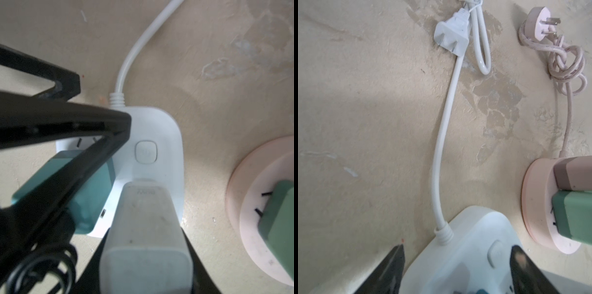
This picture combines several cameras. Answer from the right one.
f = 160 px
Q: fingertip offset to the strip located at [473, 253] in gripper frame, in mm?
right 12 millimeters, then down 26 millimeters, then forward 6 millimeters
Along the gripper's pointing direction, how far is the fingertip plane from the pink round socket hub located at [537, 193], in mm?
roughly 73 millimeters
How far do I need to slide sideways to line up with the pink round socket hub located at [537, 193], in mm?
right 88 millimeters
